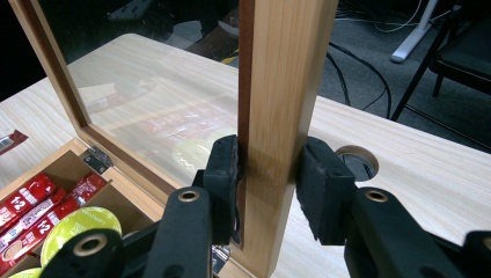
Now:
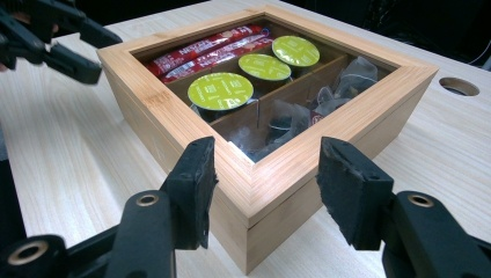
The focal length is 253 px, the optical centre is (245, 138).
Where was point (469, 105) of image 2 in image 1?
hidden
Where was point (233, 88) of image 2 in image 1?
out of view
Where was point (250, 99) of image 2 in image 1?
out of view
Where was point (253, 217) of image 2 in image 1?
out of view
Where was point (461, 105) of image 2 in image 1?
hidden
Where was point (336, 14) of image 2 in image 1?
out of view
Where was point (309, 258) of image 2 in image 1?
out of view
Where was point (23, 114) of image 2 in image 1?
out of view
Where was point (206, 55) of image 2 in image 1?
out of view
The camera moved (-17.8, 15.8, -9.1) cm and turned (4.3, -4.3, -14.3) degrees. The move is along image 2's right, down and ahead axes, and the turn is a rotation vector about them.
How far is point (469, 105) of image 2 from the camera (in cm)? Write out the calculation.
Same point in image 1: hidden, so can't triangulate
Depth ≈ 33.1 cm
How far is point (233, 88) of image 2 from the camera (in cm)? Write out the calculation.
Same point in image 1: out of view, so can't triangulate
Depth ≈ 20.7 cm
